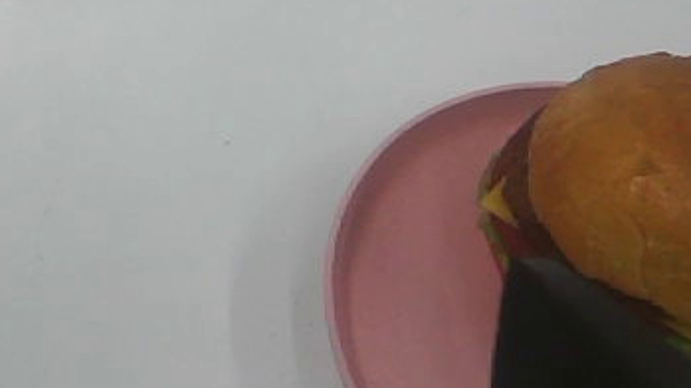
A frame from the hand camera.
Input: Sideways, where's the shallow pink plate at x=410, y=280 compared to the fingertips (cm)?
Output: right by 8.6 cm
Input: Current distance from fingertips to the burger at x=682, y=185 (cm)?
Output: approx. 23.9 cm
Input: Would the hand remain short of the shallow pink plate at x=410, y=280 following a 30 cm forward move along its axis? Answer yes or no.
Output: no
